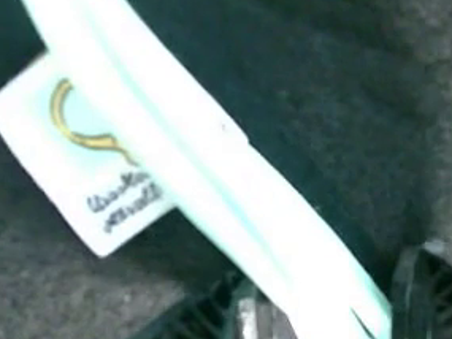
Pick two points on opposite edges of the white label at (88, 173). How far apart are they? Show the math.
Real size ≈ 3.2 cm
Opposite edges: (12, 79), (136, 233)
Size in the image = √((136 - 12)² + (233 - 79)²) = 198 px
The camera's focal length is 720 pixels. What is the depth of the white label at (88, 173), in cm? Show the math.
Depth = focal length · real size / size in the image = 720 · 3.2 / 198 = 11.6 cm
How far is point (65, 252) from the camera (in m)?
0.13
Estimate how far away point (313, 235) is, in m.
0.12
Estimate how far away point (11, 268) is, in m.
0.13
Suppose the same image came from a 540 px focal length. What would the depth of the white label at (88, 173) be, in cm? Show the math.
Depth = focal length · real size / size in the image = 540 · 3.2 / 198 = 8.7 cm
